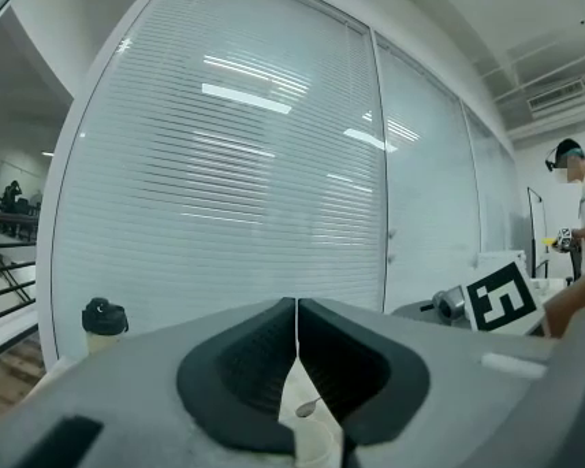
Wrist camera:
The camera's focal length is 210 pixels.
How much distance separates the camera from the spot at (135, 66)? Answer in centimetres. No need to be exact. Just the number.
43
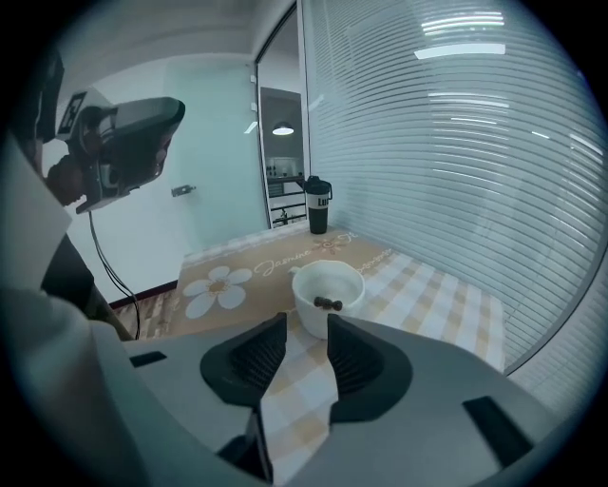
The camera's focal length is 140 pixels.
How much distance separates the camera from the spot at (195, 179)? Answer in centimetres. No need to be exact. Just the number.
113
